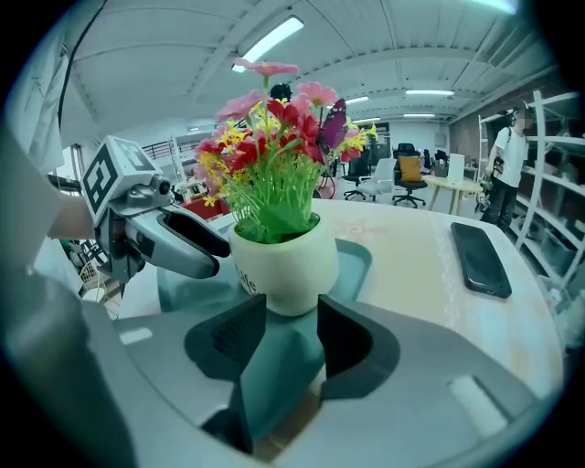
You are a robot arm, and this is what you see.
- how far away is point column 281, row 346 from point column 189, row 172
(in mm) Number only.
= 2915
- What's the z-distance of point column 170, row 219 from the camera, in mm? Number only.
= 141
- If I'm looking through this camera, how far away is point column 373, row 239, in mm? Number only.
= 216
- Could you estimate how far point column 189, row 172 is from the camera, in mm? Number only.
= 2037
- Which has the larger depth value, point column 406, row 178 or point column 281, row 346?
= point column 406, row 178
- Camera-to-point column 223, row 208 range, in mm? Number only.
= 1660
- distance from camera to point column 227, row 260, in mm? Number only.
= 226
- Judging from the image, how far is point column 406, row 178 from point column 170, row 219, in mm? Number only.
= 3088
